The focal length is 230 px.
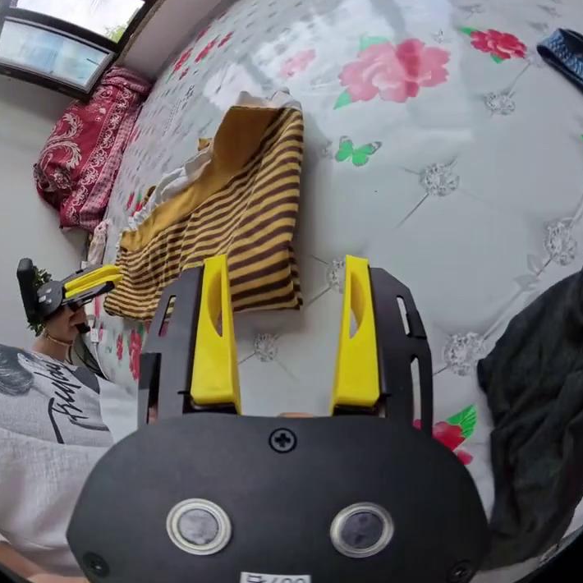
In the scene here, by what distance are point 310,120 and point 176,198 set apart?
218 millimetres

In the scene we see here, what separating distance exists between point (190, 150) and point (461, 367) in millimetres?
520

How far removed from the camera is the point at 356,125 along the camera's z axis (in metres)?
0.180

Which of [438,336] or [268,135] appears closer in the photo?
[438,336]

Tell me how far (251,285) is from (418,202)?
14.9 cm

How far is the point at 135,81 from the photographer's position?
83.4 centimetres

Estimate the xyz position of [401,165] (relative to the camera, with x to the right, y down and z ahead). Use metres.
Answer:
(0.092, -0.100, 0.158)

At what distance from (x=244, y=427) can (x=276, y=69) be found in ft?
1.432

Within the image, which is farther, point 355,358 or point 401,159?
point 401,159

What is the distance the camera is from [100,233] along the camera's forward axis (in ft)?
2.368

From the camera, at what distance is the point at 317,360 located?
0.613ft

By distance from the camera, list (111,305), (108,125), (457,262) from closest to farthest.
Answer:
1. (457,262)
2. (111,305)
3. (108,125)

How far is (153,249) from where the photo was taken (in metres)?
0.316

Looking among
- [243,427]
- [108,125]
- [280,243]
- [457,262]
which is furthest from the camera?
[108,125]

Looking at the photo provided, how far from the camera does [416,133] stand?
149mm

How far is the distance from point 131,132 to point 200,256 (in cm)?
138.1

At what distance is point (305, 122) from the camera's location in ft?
0.704

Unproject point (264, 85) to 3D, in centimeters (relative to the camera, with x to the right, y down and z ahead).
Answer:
(-3.7, -31.9, 26.6)

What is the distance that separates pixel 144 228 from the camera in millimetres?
352

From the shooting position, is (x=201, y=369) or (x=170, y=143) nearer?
(x=201, y=369)

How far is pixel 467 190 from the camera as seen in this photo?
0.129 metres

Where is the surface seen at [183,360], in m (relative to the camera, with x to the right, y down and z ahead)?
(-0.036, 0.024, 0.071)

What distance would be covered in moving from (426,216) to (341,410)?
0.147m
